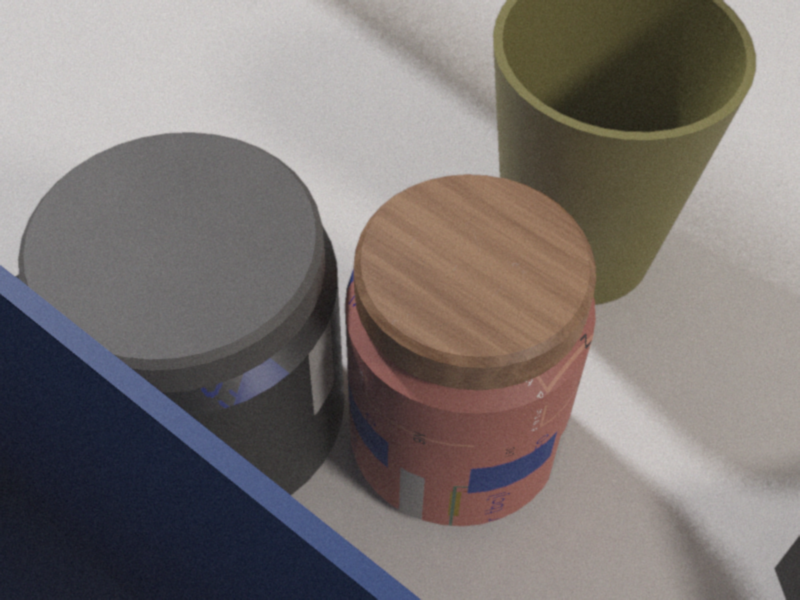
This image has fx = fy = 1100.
- The cup seen at (618, 90) from the jar seen at (203, 288), distance?
- 18.2 centimeters
- Less than 40 centimeters from the camera: is that where the jar seen at (203, 288) is? Yes or no?
- yes
- For the log: distance between the spot at (22, 413) and the spot at (510, 206)?
- 13.7 centimeters
